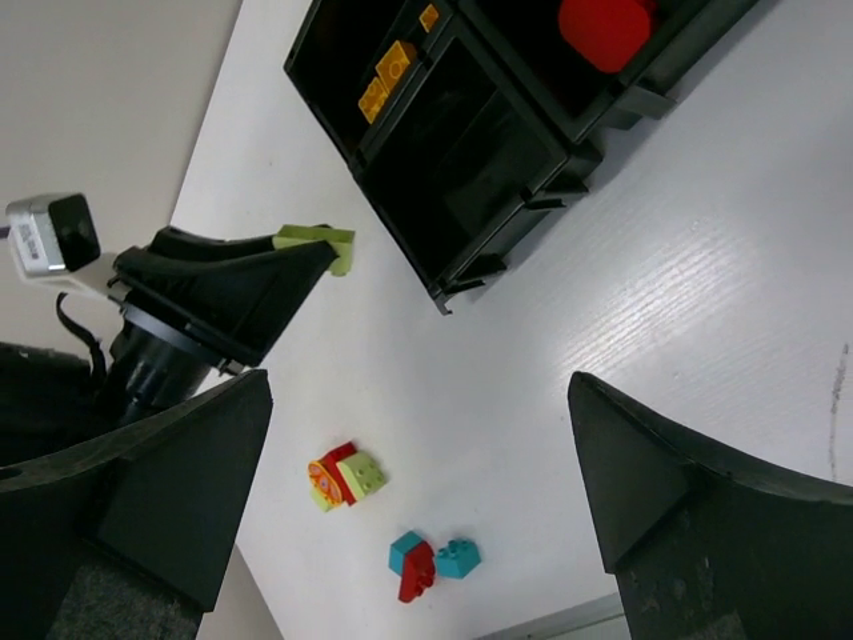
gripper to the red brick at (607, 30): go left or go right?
From what I can see, right.

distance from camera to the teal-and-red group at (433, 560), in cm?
Roughly 50.8 cm from the viewpoint.

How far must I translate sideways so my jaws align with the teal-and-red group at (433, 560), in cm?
Just about 0.1 cm right.

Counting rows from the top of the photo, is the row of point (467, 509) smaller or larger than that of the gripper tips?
The row number is larger for point (467, 509).

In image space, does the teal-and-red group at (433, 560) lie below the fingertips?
Yes.

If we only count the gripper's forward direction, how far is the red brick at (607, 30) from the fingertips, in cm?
23.8 cm or so.

